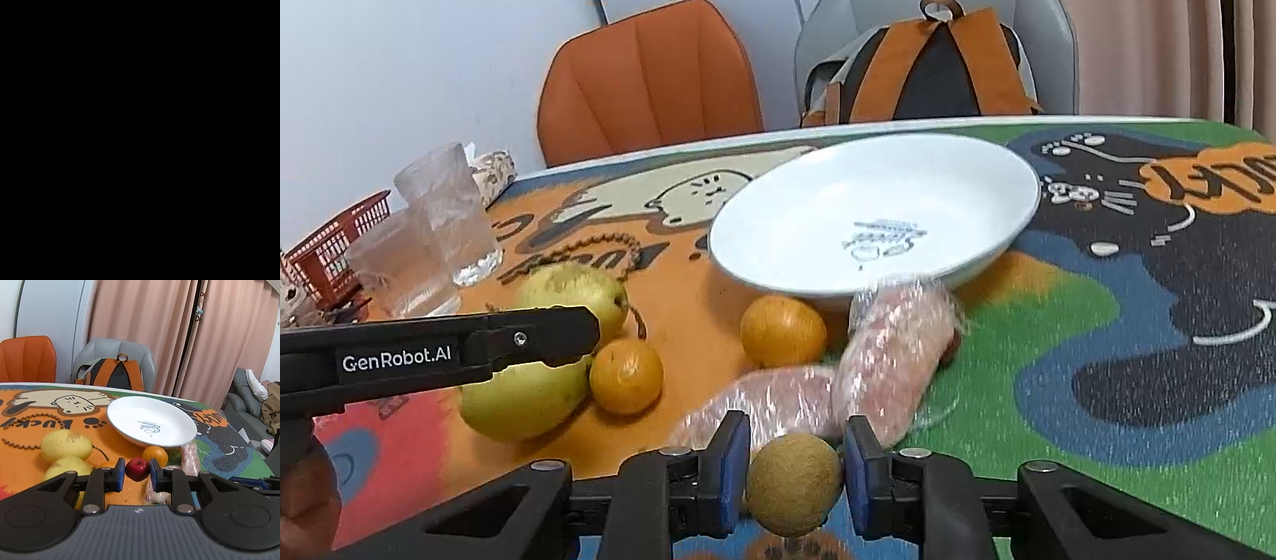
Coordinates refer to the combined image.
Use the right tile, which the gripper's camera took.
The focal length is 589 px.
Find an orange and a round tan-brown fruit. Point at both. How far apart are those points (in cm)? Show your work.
Orange: at (784, 331), depth ≈ 27.8 cm
Round tan-brown fruit: at (791, 484), depth ≈ 11.8 cm
Difference across the image ≈ 2.1 cm
Depth difference = 27.8 - 11.8 = 16.0 cm
Distance = √(difference across the image² + depth difference²) = √(2.1² + 16.0²) = 16.1 cm
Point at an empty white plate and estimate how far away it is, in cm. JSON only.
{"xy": [988, 175], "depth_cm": 37.7}
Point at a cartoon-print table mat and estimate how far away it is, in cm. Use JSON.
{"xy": [1177, 435], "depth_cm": 20.4}
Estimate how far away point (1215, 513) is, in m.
0.168
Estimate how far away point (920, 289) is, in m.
0.258
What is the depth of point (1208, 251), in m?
0.295
